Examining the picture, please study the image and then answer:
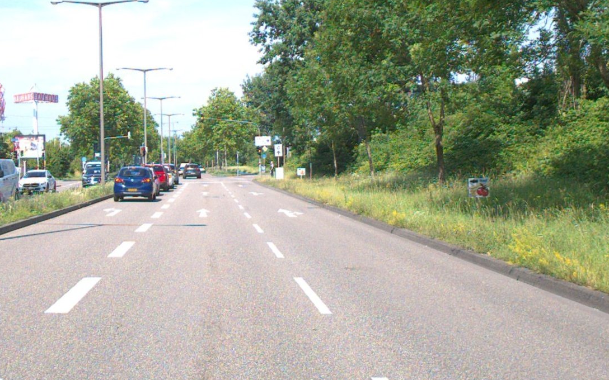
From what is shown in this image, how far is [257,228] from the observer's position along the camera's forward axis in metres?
22.8

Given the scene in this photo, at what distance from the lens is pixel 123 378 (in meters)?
6.61

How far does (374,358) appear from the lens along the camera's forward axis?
7510mm

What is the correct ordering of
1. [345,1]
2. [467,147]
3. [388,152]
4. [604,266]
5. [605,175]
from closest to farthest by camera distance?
[604,266]
[605,175]
[345,1]
[467,147]
[388,152]

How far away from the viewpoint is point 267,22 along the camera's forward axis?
2671 inches

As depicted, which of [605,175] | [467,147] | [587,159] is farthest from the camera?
[467,147]

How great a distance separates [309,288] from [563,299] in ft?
10.1

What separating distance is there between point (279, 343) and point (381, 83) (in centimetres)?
2415

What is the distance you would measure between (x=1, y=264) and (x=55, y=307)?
461 cm

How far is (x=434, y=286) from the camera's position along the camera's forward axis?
39.5ft

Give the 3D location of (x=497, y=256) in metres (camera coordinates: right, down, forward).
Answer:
(3.00, 0.99, 14.43)

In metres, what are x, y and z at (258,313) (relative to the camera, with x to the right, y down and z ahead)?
(-0.50, 1.26, 9.70)

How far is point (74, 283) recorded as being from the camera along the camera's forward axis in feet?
39.3

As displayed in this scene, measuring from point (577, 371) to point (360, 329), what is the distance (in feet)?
7.48

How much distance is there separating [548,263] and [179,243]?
8.10 m

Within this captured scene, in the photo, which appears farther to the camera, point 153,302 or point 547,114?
point 547,114

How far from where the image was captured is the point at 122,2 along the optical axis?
48.3m

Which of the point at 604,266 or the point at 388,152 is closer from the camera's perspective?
the point at 604,266

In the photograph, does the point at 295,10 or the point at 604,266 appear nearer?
the point at 604,266

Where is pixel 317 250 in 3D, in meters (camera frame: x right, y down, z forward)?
(0.23, 1.07, 16.94)

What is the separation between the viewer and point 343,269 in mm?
14020

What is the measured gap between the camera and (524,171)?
33615 mm

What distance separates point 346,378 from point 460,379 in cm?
85
